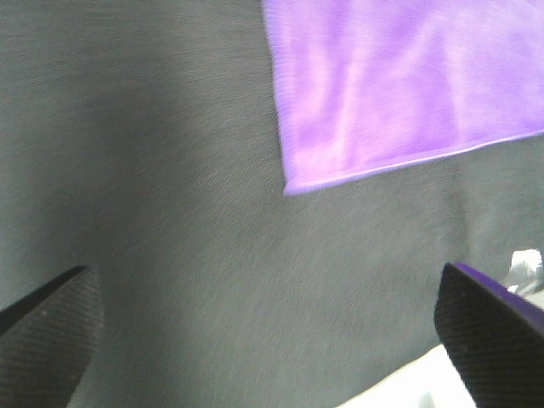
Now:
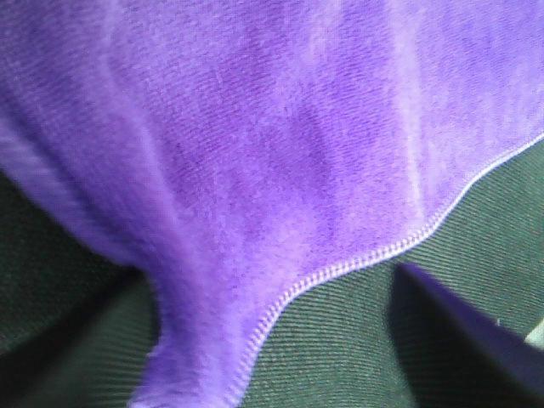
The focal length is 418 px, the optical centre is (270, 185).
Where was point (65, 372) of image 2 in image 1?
on the gripper
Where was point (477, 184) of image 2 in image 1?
[495, 148]
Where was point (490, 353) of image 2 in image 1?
on the gripper
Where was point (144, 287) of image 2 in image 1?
on the gripper
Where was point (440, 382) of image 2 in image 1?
on the gripper
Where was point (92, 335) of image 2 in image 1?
on the gripper
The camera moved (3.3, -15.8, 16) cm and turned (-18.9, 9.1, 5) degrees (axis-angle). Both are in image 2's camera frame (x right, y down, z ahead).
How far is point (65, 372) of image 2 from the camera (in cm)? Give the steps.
Match in image 1: it moves with the camera, so can't triangulate
Estimated depth ≈ 7.0 cm
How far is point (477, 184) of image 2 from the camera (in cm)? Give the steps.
Match in image 1: (495, 148)
Lens distortion: small
Corrected for the turn = (495, 148) rotated by (18.9, -9.1, -5) degrees = (421, -10)
Disparity in y = -10 − 184 = -194 px
Pixels from centre = -10 − 185 = -195 px
Depth = (focal length × move down − pixels from centre × move ahead) / disparity = (418 × (-15.8) − (-195) × 16) / (-194) = (-6604.4 − (-3120)) / (-194) = -3484.4 / (-194) = 18.0 cm
